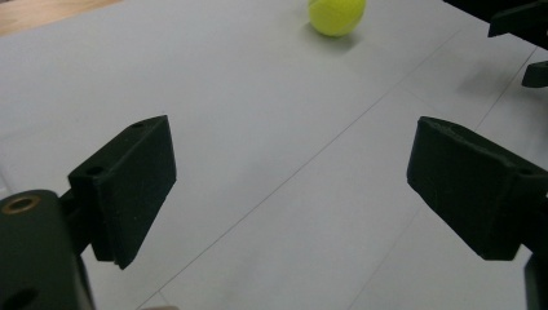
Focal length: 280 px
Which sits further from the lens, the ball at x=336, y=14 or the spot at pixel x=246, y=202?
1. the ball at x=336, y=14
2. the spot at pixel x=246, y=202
1. the ball at x=336, y=14
